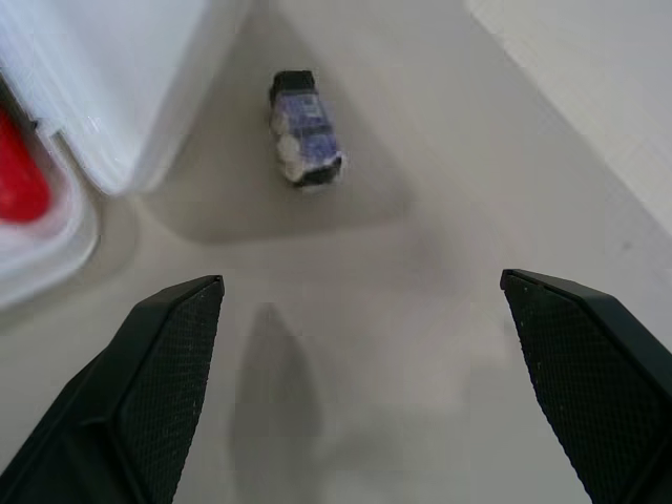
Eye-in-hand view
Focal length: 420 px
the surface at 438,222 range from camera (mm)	158
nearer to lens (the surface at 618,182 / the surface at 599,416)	surface at 599,416
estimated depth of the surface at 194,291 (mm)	87
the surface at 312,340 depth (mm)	128
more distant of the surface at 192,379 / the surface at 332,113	surface at 332,113
